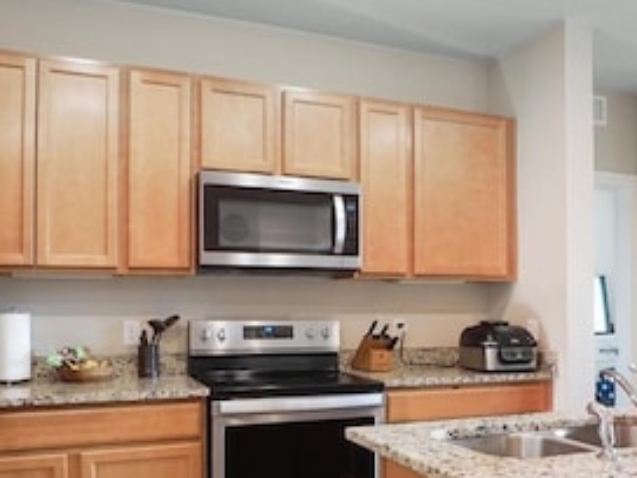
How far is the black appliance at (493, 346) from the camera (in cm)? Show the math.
Endpoints: (457, 346), (539, 346)
Physical size: about 40.1 cm
Size in pixels = 539 - 457 = 82 px
Focal length: about 710 px
Distance = focal length * physical size / size in pixels = 710 * 40.1 / 82 = 347.2 cm
